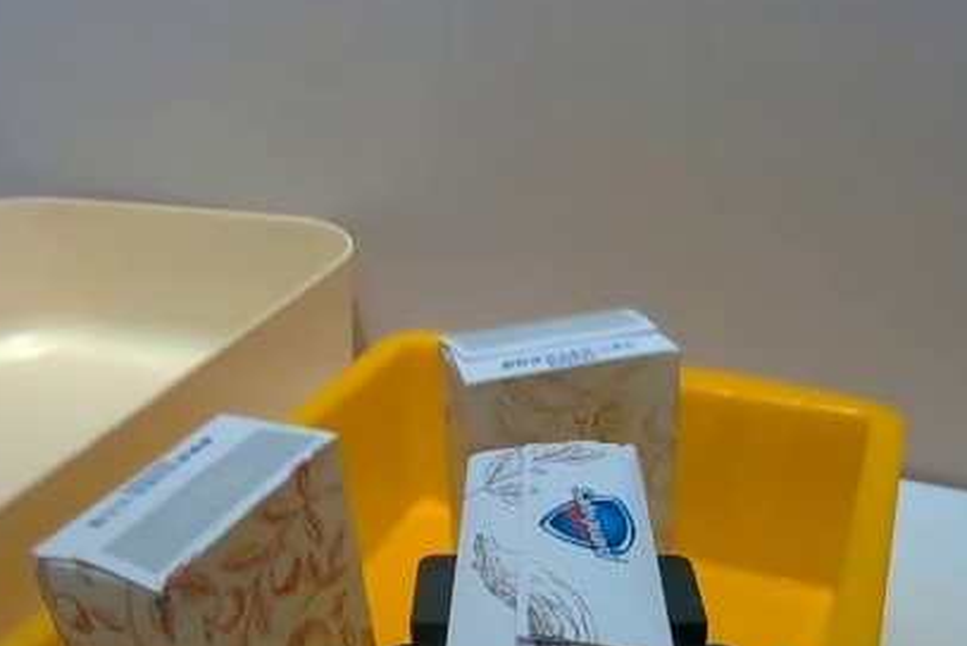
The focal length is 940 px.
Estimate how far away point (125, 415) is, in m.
0.28
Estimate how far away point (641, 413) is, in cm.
25.7
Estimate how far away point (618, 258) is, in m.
0.39
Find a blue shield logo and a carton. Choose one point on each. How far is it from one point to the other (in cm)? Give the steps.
Blue shield logo: at (594, 523), depth ≈ 16.3 cm
Carton: at (201, 589), depth ≈ 17.9 cm
Offset across the image ≈ 7.5 cm
Depth offset = 17.9 - 16.3 = 1.6 cm
Distance = √(offset across the image² + depth offset²) = √(7.5² + 1.6²) = 7.7 cm
